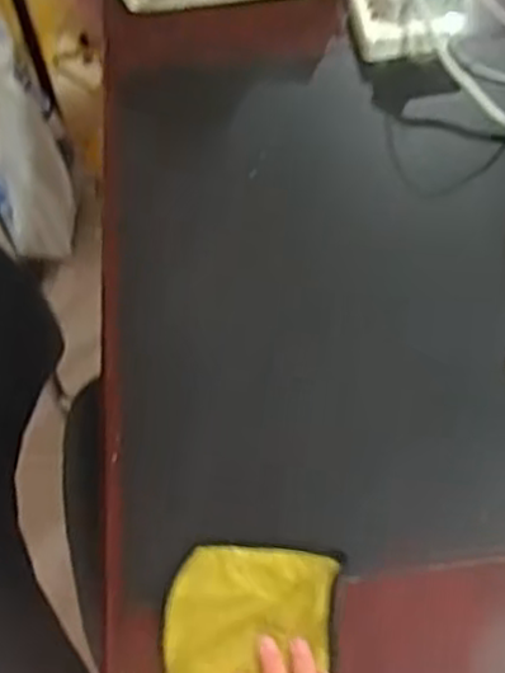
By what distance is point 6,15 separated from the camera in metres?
1.528

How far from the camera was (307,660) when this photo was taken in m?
0.542

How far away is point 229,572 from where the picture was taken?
58.6 centimetres

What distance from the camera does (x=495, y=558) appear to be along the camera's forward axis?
57.2cm

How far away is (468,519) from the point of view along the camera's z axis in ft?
1.934

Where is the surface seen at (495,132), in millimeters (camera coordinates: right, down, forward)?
(228, -189, 802)

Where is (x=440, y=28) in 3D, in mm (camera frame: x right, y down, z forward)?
(178, -287, 821)

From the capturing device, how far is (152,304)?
71.8 cm

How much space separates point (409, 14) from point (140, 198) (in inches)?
12.72

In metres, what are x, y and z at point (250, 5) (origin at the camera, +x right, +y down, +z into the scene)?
(0.001, -0.346, 0.946)

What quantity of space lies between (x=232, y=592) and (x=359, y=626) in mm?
90

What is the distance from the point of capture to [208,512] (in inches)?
24.19

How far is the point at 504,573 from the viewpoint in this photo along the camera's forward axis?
565 millimetres

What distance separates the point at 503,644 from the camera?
53.8 centimetres
